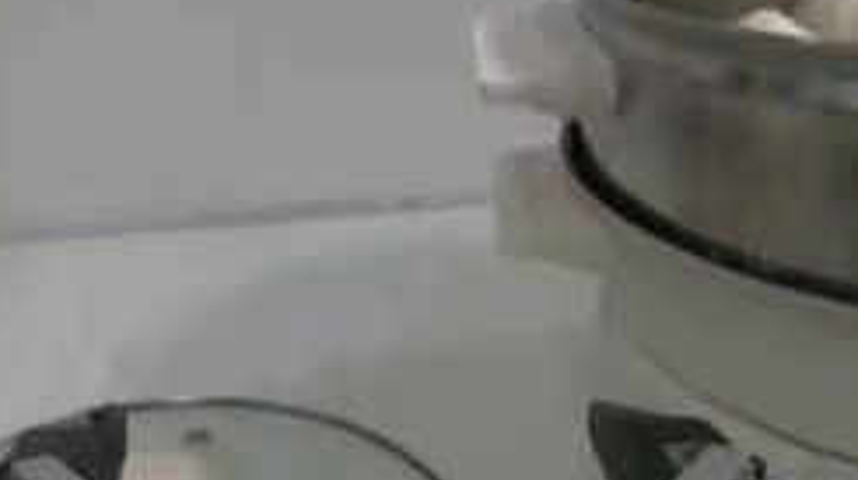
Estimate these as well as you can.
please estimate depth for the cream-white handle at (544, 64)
390 mm.
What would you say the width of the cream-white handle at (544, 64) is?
46 mm.
